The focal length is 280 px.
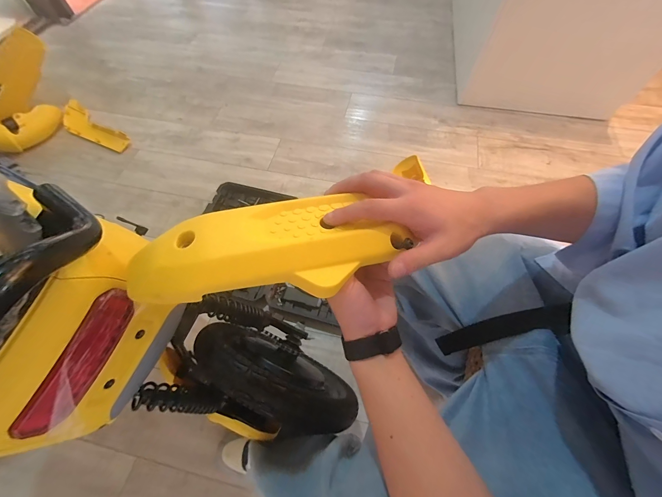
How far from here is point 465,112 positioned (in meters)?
1.343

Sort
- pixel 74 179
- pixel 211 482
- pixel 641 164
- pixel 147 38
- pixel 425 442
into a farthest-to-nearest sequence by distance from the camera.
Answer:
1. pixel 147 38
2. pixel 74 179
3. pixel 211 482
4. pixel 641 164
5. pixel 425 442

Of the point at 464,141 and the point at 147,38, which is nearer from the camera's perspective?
the point at 464,141

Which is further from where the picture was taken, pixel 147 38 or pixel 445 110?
pixel 147 38

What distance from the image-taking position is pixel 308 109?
4.368 feet

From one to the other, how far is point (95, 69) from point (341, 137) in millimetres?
1362

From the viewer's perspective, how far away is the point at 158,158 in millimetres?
1184

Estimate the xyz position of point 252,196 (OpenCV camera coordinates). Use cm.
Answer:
(-29.8, -19.7, 106.8)

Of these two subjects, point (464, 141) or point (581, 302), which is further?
point (464, 141)

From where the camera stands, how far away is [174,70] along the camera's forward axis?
1457 millimetres

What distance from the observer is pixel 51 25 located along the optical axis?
5.579ft

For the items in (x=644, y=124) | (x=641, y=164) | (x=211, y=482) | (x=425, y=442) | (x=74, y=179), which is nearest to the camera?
(x=425, y=442)

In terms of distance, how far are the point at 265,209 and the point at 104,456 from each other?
83.9 cm

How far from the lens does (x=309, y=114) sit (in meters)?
1.312

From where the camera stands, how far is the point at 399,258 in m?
0.267

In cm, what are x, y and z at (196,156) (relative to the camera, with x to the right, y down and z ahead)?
(-56.4, -38.8, 119.0)

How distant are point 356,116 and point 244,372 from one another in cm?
122.4

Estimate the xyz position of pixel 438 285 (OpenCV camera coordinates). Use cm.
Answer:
(18.6, 6.5, 49.0)

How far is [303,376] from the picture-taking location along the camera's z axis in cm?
58.3

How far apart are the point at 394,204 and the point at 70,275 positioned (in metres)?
0.321

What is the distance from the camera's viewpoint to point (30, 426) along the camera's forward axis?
0.921 ft

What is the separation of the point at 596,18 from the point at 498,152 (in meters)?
0.756

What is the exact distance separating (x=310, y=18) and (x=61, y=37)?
1452mm
